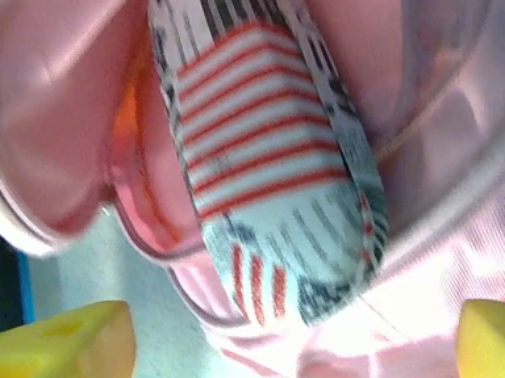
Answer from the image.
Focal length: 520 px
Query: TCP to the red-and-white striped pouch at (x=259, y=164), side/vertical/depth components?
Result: Left: 0.9cm, up: 0.6cm and forward: 4.9cm
